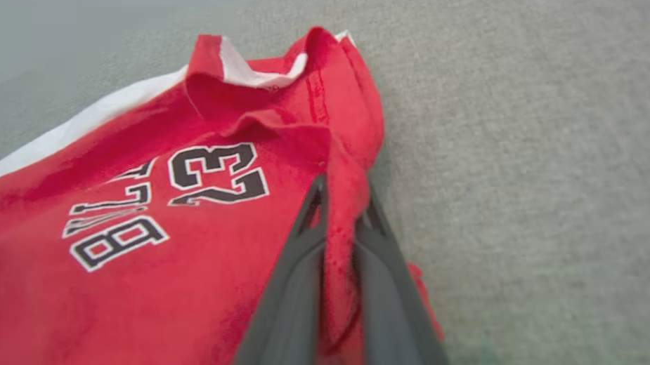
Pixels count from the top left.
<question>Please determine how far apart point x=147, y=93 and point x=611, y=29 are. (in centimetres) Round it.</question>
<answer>18</answer>
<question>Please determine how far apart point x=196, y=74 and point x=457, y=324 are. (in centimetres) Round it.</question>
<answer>12</answer>
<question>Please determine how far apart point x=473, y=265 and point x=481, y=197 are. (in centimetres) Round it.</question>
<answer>2</answer>
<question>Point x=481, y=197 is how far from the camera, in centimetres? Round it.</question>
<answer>11</answer>
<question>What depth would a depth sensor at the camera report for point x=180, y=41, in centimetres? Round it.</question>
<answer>24</answer>
